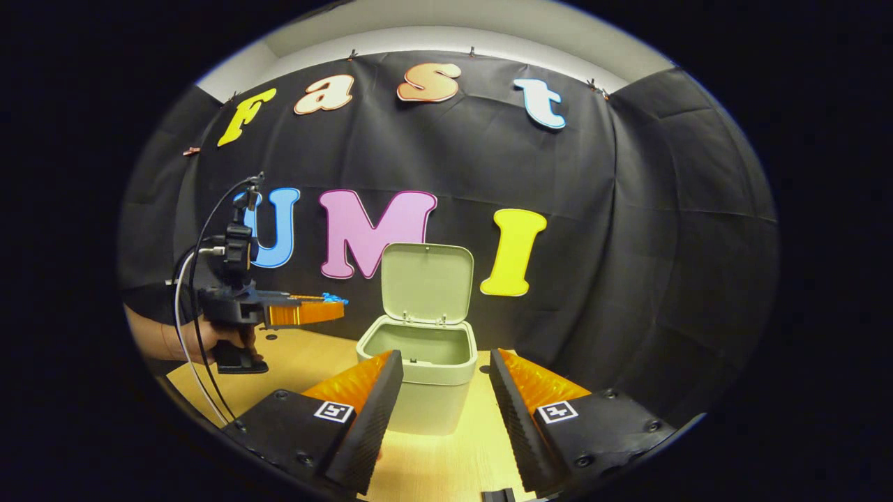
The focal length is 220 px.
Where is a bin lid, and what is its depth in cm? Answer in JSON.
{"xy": [426, 269], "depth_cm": 46.0}
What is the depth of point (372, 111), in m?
0.518
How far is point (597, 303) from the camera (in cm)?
61.1
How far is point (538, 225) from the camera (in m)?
0.600
